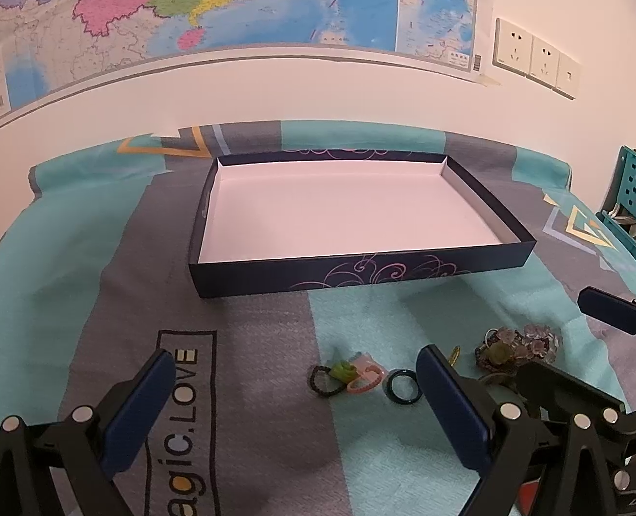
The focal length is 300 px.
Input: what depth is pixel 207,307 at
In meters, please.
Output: roughly 0.192 m
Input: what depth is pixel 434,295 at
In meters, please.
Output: roughly 0.214 m
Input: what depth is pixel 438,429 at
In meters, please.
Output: roughly 0.137 m
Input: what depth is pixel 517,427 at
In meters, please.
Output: roughly 0.058 m
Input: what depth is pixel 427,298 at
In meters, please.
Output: roughly 0.212 m
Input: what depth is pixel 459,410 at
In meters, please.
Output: roughly 0.076 m
